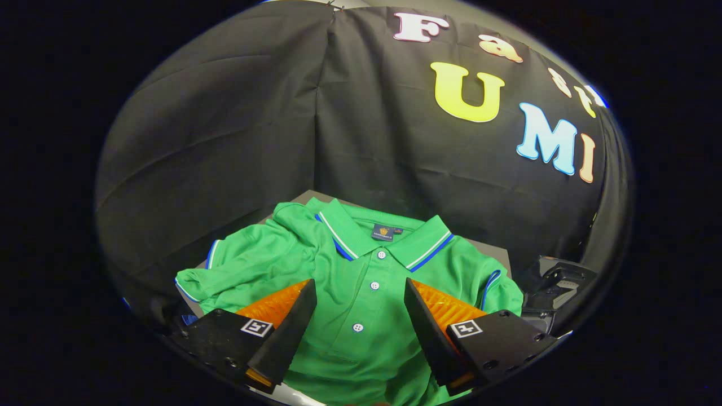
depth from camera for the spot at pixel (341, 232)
23.4 centimeters
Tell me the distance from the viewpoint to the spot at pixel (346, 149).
73.9 centimeters
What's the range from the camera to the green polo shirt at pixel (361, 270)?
20.0 centimeters
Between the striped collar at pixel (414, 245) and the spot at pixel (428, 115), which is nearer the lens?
The striped collar at pixel (414, 245)
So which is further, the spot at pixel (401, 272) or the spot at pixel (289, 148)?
The spot at pixel (289, 148)
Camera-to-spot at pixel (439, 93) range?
55.9 centimeters
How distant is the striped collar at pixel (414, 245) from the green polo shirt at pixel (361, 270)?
7.9 centimeters
